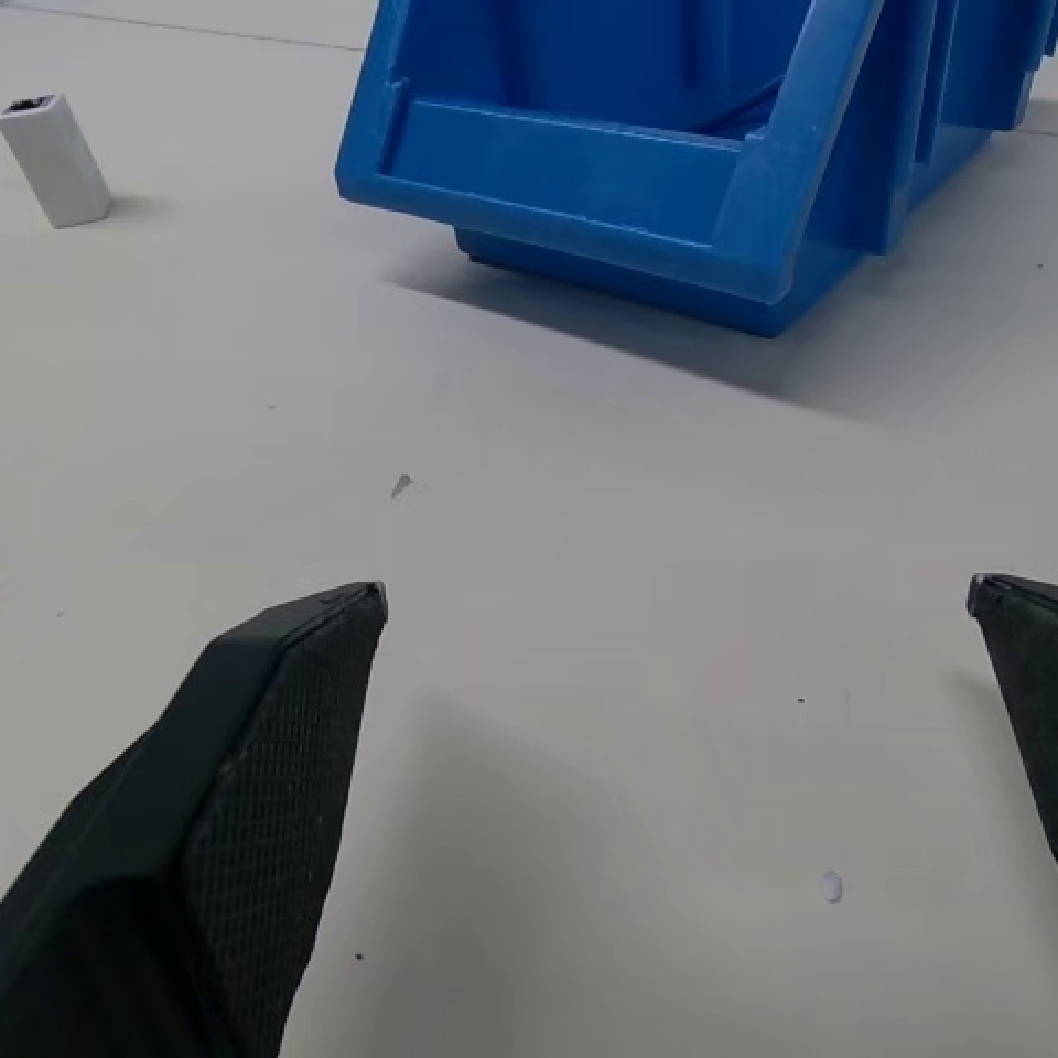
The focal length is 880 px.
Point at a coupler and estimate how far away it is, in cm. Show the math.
Pixel: (56, 162)
Opposite edges: (24, 177), (86, 147)
Size in pixels = √((86 − 24)² + (177 − 147)²) = 69 px
True size ≈ 2.0 cm
Distance from the camera = focal length × true size / size in pixels = 880 × 2.0 / 69 = 25.5 cm
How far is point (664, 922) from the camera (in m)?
0.101
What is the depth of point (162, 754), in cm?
6.4
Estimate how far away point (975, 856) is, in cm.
10.1
